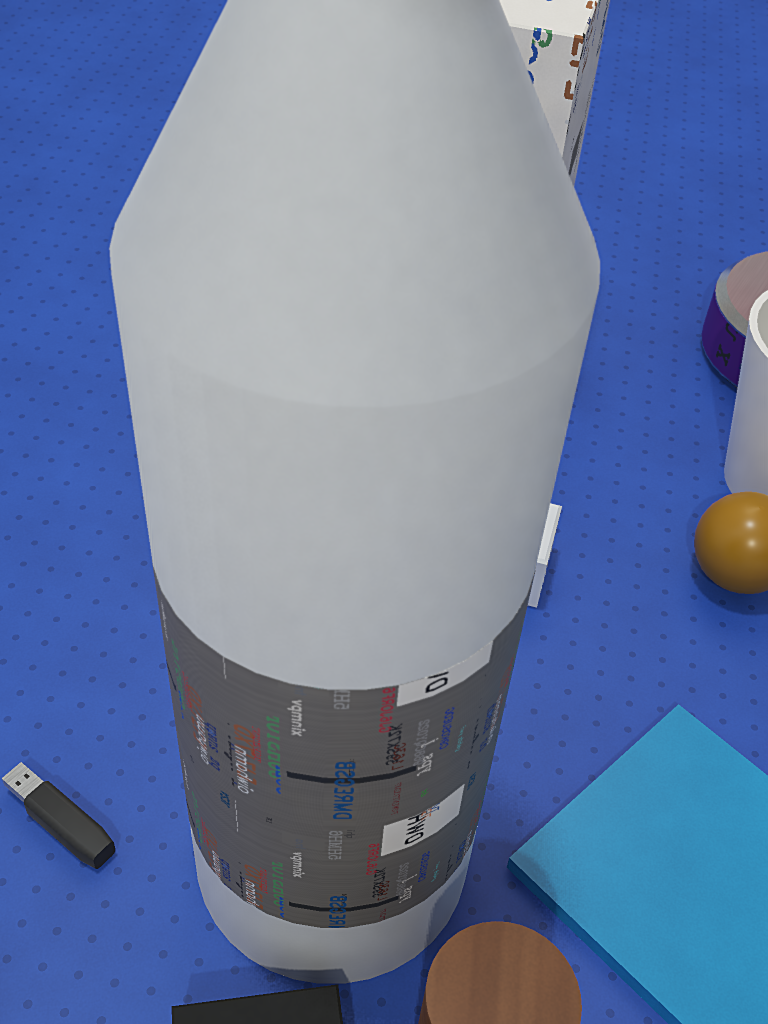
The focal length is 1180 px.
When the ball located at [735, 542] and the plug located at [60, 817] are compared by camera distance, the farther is the ball.
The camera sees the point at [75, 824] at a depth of 372 millimeters.
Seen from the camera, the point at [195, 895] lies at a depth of 369 millimeters.
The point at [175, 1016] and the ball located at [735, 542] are 256 millimeters apart.
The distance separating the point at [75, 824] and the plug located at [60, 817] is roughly 6 millimeters.
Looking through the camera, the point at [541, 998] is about 279 millimeters away.
